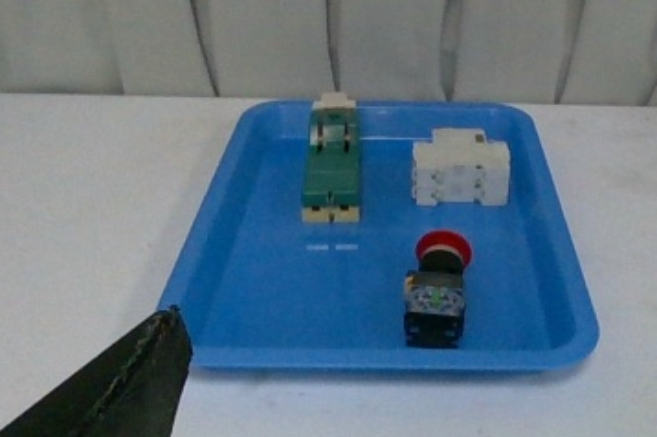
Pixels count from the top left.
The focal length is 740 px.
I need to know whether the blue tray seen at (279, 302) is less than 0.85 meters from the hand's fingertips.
Yes.
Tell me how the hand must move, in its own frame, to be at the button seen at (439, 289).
Right by 0.012 meters; down by 0.225 meters; forward by 0.276 meters.
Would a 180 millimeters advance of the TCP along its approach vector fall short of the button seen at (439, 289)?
Yes.
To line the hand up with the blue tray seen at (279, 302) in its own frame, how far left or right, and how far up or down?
Left by 0.093 meters; down by 0.255 meters.
